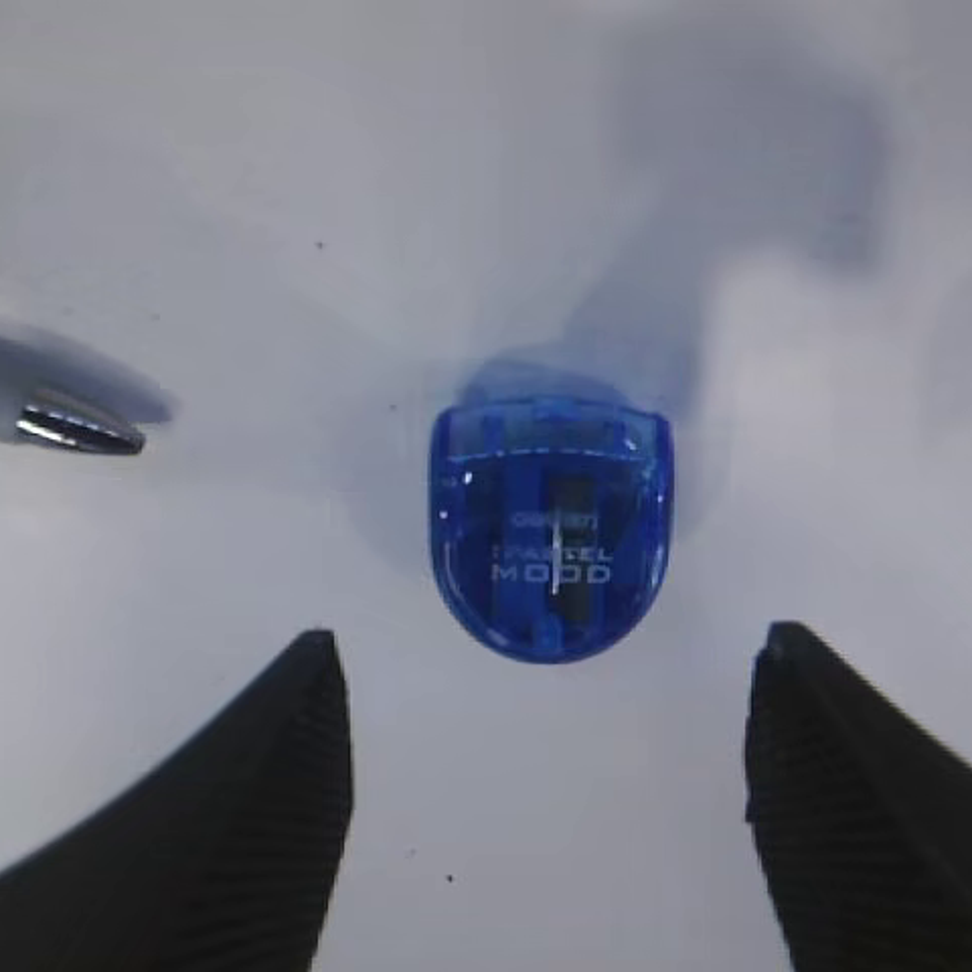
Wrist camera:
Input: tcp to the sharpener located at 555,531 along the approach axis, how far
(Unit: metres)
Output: 0.026 metres
